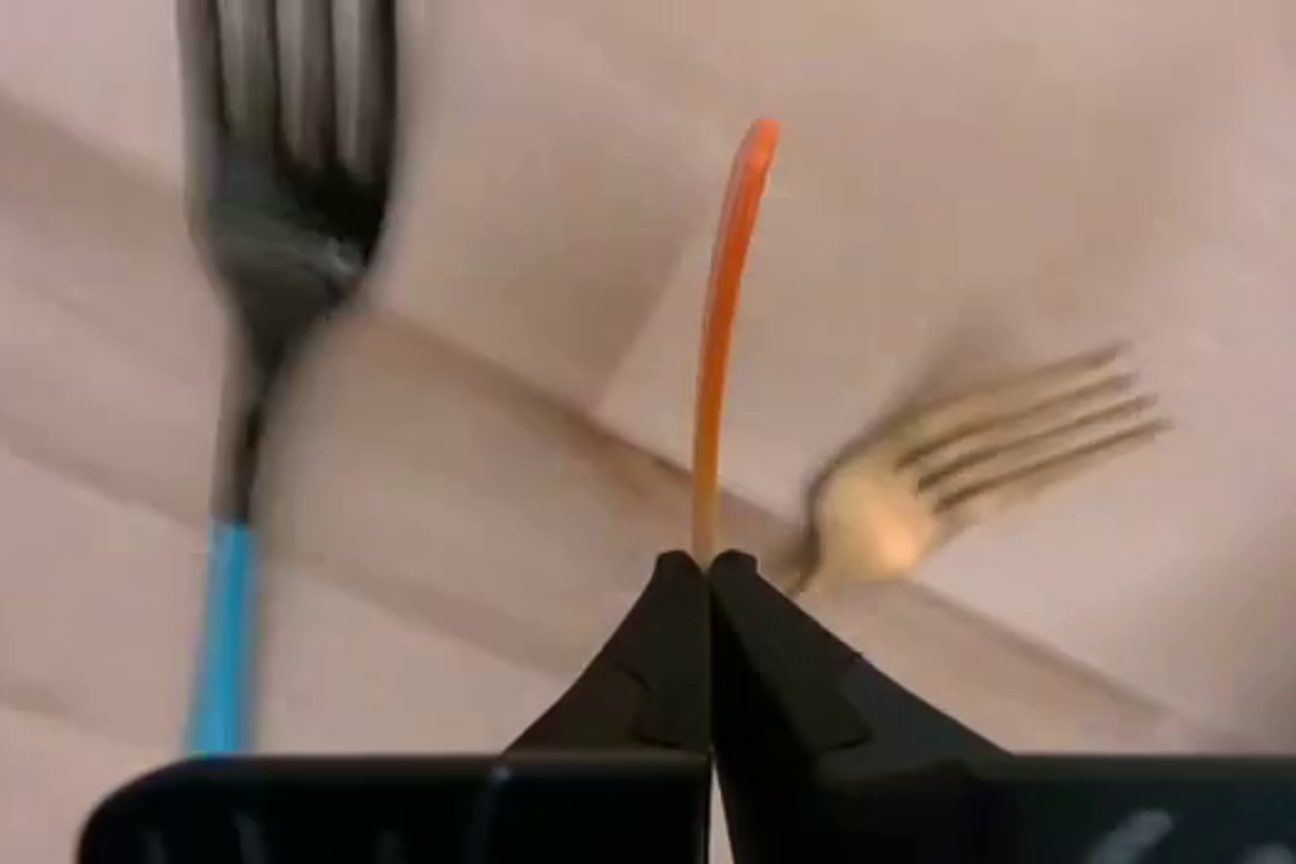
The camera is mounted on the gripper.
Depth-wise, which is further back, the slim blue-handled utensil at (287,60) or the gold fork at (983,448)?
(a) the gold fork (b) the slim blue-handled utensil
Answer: a
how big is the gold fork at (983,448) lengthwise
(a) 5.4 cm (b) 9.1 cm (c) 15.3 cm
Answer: a
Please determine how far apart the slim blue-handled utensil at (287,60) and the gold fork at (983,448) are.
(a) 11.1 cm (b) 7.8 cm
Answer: a
